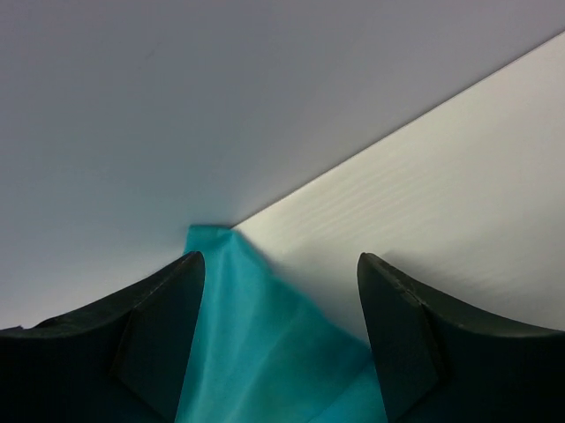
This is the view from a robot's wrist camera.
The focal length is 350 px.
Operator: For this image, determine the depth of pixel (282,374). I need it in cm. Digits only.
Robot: 16.1
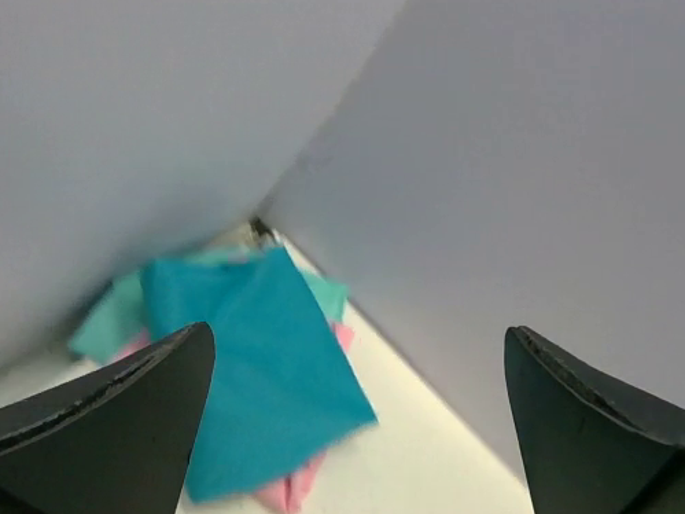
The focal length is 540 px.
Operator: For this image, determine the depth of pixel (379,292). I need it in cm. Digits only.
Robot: 70.4
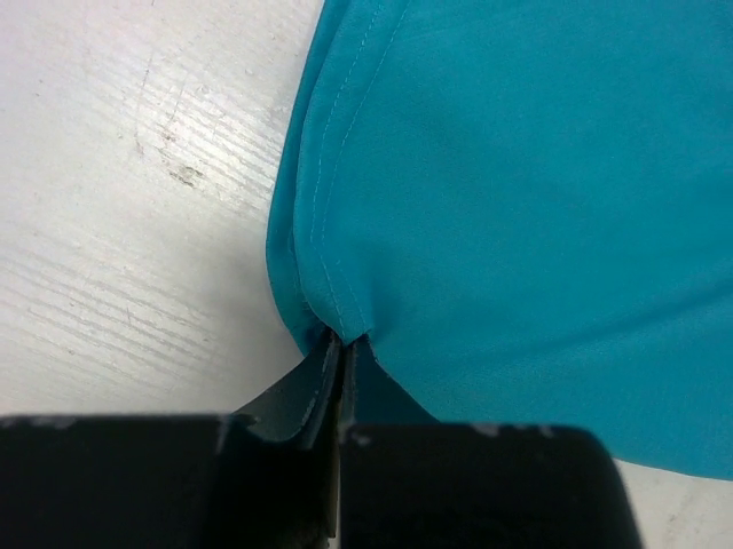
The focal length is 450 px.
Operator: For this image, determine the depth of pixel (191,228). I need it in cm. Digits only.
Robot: 14.3
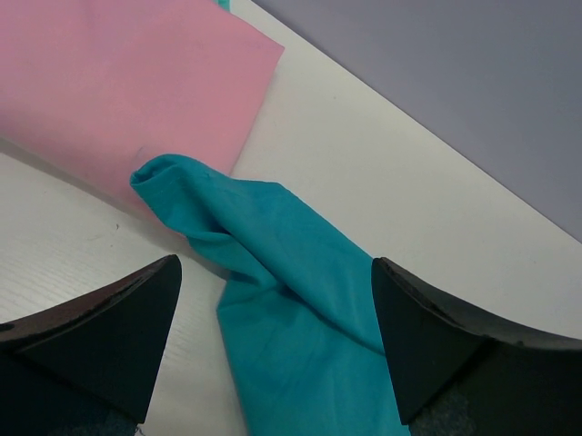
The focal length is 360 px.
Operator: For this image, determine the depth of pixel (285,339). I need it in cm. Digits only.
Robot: 28.5
